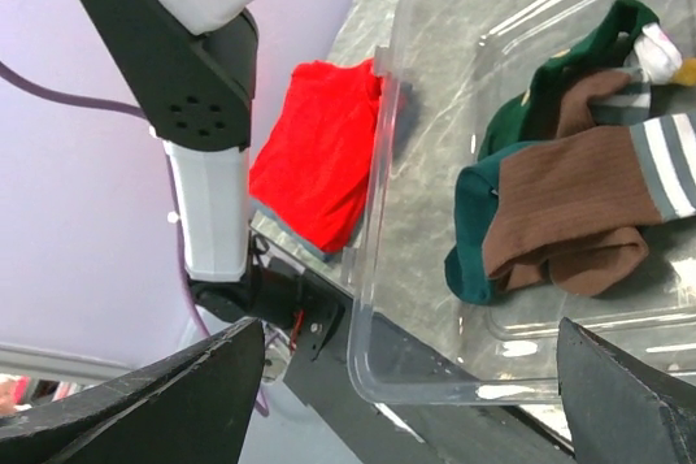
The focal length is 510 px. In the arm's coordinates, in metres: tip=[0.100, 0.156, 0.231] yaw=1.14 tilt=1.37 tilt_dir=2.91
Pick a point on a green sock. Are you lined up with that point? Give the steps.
Green sock: pixel (526, 117)
Going straight down, the gripper lands at: (688, 416)
Gap right in the picture ~ -0.067 m
Gap up in the picture ~ 0.237 m
Picture right, in the arm's axes = (cos(yaw), sin(yaw)) = (cos(1.14), sin(1.14)) = (0.418, 0.909)
Picture up, in the arm's axes = (-sin(yaw), cos(yaw)) = (-0.909, 0.418)
Move = gap right * picture right + gap up * picture up = -0.067 * (0.418, 0.909) + 0.237 * (-0.909, 0.418) = (-0.243, 0.038) m
Goal = tip + move = (0.100, 0.156) + (-0.243, 0.038) = (-0.143, 0.194) m
Distance to move = sqrt((-0.243)**2 + 0.038**2) = 0.246 m
Lined up (within 0.02 m)? 0.246 >= 0.02, so no
